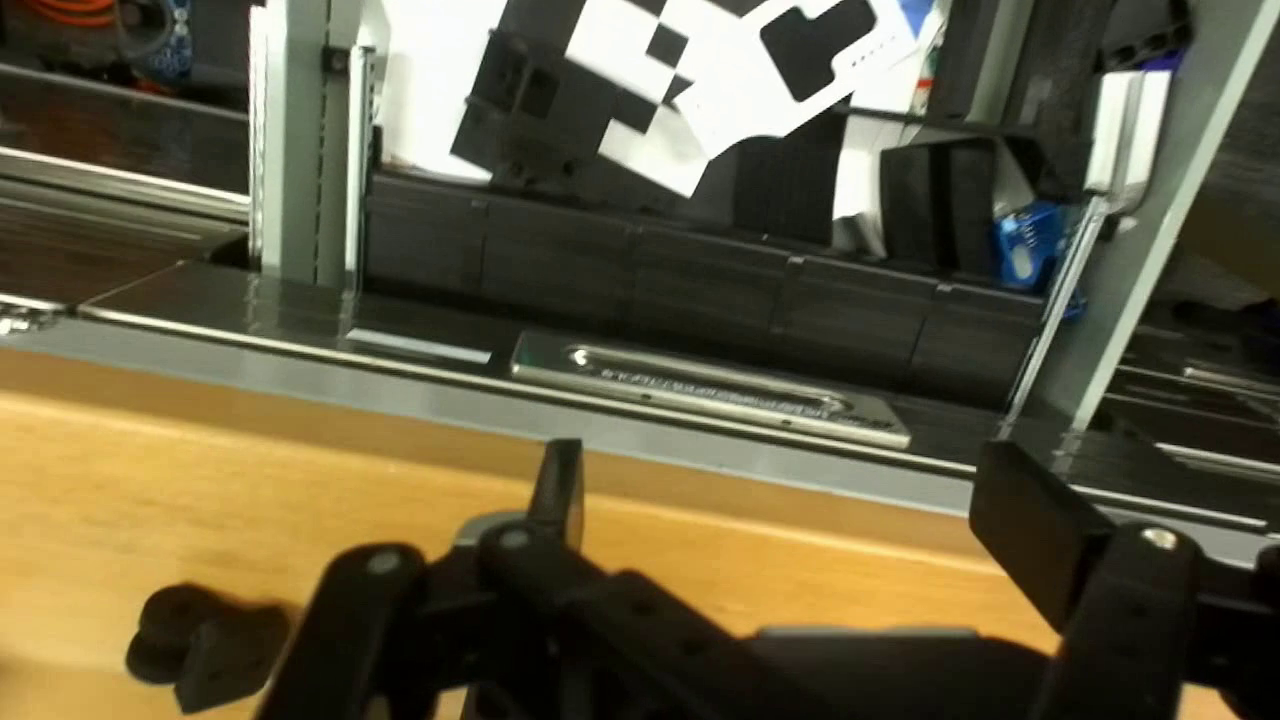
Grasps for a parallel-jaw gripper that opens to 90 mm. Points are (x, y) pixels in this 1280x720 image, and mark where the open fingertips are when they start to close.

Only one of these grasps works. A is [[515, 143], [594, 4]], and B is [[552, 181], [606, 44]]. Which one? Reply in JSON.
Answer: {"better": "B", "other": "blocked"}

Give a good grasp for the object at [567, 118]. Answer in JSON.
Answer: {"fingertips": [[548, 165], [565, 44]]}

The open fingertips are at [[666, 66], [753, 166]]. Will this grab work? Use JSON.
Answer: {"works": true}

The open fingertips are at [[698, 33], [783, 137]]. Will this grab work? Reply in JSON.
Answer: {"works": false, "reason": "slips"}

